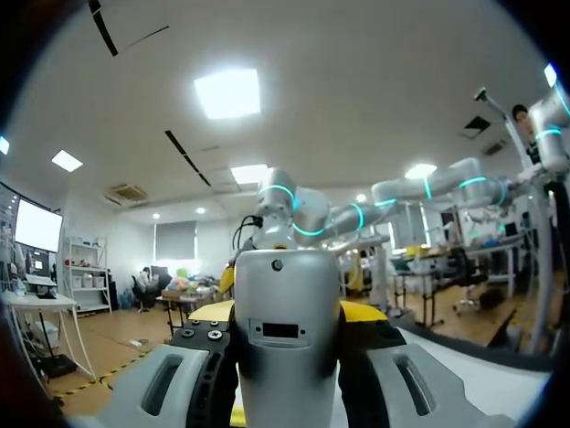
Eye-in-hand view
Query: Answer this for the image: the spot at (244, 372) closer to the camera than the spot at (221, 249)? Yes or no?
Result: yes
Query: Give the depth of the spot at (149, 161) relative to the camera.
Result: 2.38 m
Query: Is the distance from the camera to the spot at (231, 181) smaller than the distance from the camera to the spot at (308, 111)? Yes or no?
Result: no
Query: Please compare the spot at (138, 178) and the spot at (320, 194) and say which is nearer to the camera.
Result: the spot at (320, 194)
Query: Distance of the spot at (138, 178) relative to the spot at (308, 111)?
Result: 3.07 m
